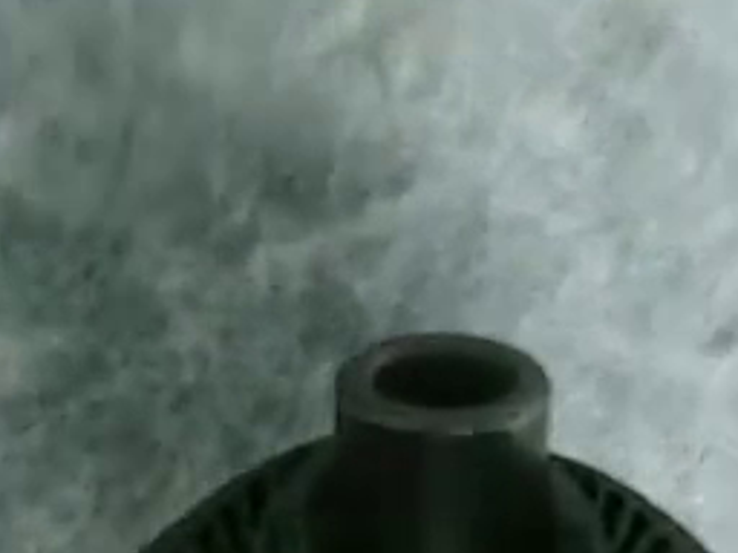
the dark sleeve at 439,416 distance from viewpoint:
10.7 cm
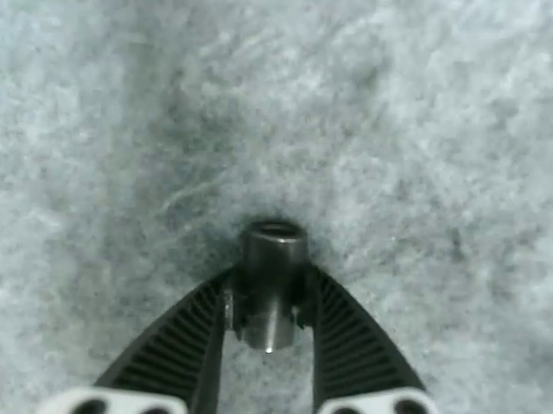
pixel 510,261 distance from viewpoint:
10.3 cm
